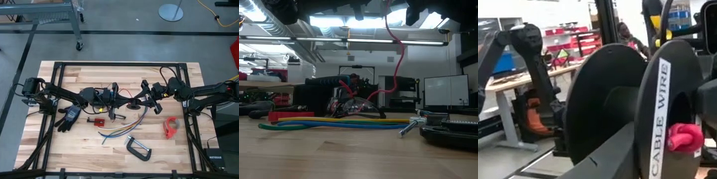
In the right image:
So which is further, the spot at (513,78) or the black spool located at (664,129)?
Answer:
spot at (513,78)
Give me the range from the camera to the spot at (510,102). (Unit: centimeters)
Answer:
348.7
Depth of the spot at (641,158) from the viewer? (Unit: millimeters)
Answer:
89
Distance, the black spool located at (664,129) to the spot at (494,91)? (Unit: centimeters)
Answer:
301.5
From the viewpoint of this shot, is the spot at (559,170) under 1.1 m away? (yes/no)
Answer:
No.
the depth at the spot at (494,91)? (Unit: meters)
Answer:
2.931
